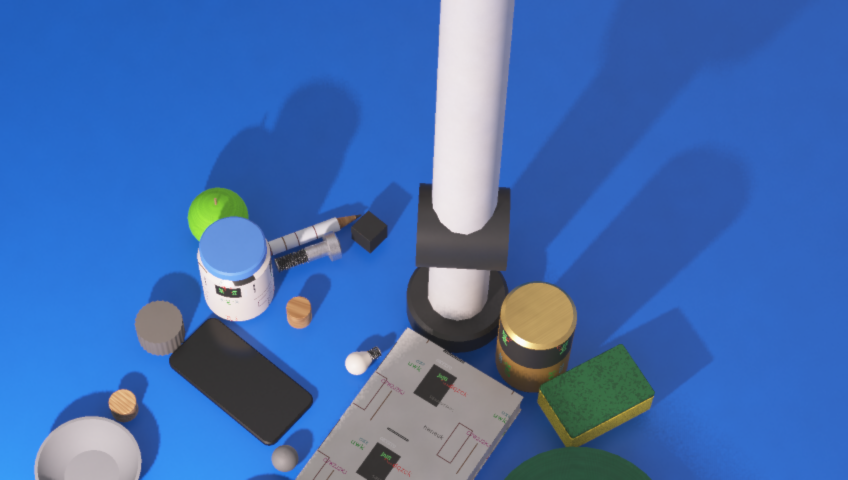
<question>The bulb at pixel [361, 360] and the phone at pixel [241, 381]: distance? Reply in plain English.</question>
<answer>Somewhere around 12 centimetres.</answer>
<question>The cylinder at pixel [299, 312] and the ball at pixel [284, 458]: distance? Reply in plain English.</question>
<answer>Somewhere around 16 centimetres.</answer>
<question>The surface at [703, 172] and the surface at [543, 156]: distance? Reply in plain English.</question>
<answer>Somewhere around 17 centimetres.</answer>
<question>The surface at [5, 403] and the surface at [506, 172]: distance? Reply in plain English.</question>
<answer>Somewhere around 58 centimetres.</answer>
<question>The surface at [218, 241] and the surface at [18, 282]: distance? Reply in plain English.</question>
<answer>Somewhere around 24 centimetres.</answer>
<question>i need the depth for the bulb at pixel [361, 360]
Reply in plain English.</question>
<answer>187 centimetres or so.</answer>
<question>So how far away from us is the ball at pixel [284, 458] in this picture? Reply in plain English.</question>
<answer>182 centimetres.</answer>
